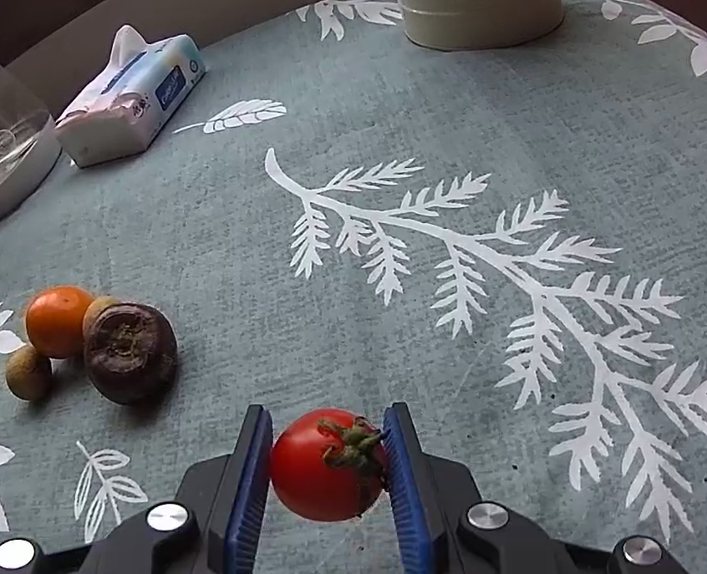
Input: Which is closer to the camera if you compare the point at (91, 124) and the point at (68, 21)?
Output: The point at (91, 124)
Input: Which is further into the scene, the point at (551, 498) or the point at (52, 98)?
Output: The point at (52, 98)
Input: Which one is more distant from the lens: the point at (342, 424) or the point at (523, 475)?
Output: The point at (523, 475)
Input: The point at (282, 547) to the point at (68, 21), how far?
Output: Roughly 642 mm
Input: What's the z-distance of the point at (282, 547) from the camera?
Output: Roughly 148 mm
Input: Please give distance of the point at (551, 498) from the point at (523, 475).
Output: Roughly 11 mm
Input: Estimate the true distance between the point at (342, 424) and the point at (52, 98).
Output: Roughly 666 mm
